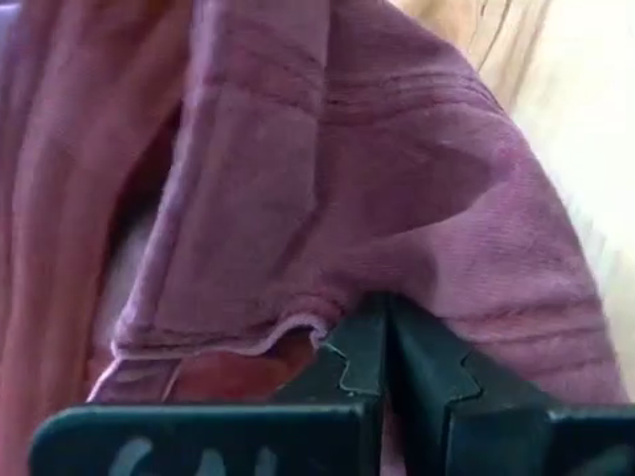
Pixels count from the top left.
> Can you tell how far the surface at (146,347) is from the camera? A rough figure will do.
About 0.11 meters from the camera.
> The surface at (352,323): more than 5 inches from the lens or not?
No
